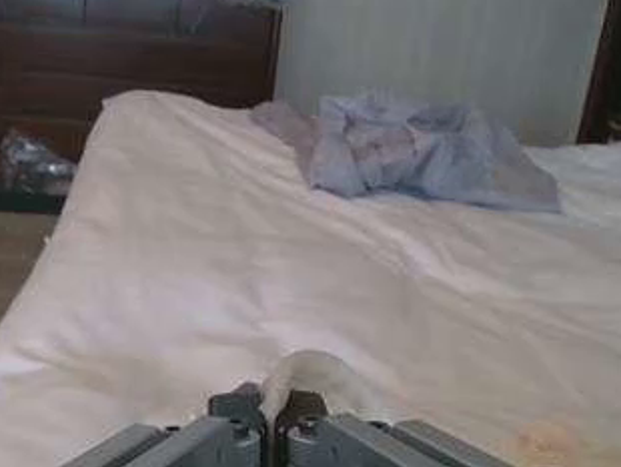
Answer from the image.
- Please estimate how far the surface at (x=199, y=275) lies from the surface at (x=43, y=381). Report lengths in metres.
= 0.227
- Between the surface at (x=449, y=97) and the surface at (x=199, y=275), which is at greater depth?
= surface at (x=449, y=97)
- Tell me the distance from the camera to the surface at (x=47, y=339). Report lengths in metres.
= 0.573
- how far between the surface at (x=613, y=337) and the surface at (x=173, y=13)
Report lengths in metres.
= 2.529
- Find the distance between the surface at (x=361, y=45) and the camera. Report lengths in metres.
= 3.646
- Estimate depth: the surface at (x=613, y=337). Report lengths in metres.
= 0.762
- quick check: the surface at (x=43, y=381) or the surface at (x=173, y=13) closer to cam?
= surface at (x=43, y=381)
